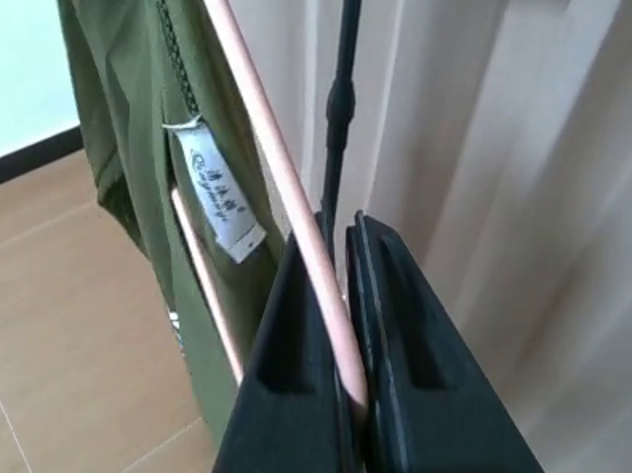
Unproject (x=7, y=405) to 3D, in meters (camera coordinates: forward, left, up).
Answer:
(1.261, 0.775, -0.424)

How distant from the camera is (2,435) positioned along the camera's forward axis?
1.211 m

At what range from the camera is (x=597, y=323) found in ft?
2.173

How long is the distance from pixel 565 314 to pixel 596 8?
1.354ft

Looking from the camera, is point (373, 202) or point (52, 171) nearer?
point (373, 202)

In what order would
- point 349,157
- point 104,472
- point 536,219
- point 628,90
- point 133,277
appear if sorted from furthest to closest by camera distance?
point 133,277, point 104,472, point 349,157, point 536,219, point 628,90

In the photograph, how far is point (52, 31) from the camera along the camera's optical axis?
1.593m

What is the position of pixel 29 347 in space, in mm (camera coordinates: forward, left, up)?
(1367, 774, -301)

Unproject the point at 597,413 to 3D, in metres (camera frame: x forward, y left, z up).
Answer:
(0.798, -0.438, -0.275)

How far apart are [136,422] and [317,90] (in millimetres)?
903

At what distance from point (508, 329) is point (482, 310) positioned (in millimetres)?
53

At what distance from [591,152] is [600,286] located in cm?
16.7

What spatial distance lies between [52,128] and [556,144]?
173.6 centimetres

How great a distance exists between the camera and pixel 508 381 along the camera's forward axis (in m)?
0.902

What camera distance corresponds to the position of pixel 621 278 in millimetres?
604

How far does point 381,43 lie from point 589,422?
670 mm

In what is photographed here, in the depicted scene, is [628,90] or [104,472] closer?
[628,90]

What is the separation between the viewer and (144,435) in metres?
1.219

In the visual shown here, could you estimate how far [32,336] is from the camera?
1.389m

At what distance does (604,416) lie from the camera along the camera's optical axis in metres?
0.791

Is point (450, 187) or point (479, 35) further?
point (450, 187)

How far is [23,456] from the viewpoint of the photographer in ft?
3.876

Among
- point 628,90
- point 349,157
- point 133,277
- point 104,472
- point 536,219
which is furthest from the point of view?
point 133,277
